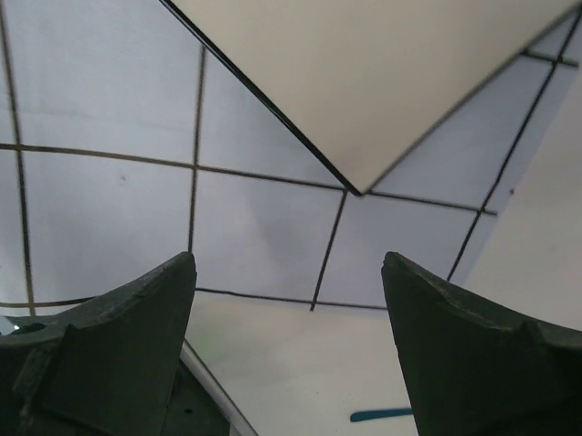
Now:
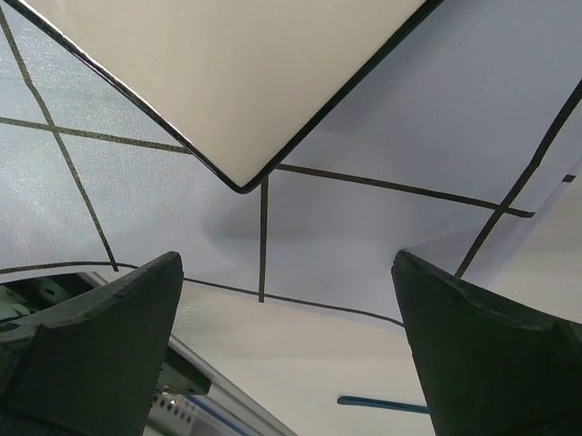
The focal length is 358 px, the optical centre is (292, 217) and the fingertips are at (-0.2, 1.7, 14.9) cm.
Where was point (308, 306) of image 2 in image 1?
[356, 309]
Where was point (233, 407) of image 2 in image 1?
out of view
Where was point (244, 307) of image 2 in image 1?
[293, 320]
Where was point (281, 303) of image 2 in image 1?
[331, 310]
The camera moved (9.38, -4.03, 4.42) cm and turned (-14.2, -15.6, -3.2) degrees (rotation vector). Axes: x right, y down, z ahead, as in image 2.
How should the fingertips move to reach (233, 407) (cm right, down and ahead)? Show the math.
In image 1: out of view, so can't triangulate
Depth by eye ≈ 33.7 cm
Right of the camera ≈ -5.6 cm
Down from the camera ≈ 18.1 cm
Offset = (right, down, depth) − fingertips = (-5.6, 18.1, 33.7) − (-0.2, 1.7, 14.9) = (-5.4, 16.4, 18.8) cm
Between the fingers? no
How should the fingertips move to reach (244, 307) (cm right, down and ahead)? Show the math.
In image 1: (293, 320)
Lens distortion: small
Corrected for the turn = (293, 320) rotated by (14.2, 15.6, 3.2) degrees = (388, 233)
Parallax in x = 388 − 244 = 144 px
Pixels from centre = 388 − 292 = 96 px
Depth = (focal length × move right − pixels from centre × move ahead) / parallax = (358 × 9.38 − 96 × 4.42) / 144 = (3358.04 − 424.32) / 144 = 2933.72 / 144 = 20.4 cm
Right of the camera = (x − centre x) × depth / focal length = (244 − 292) × 20.4 / 358 = -2.7 cm
Down from the camera = (y − centre y) × depth / focal length = (307 − 217) × 20.4 / 358 = 5.1 cm
Offset = (right, down, depth) − fingertips = (-2.7, 5.1, 20.4) − (-0.2, 1.7, 14.9) = (-2.5, 3.4, 5.5) cm
Between the fingers? no
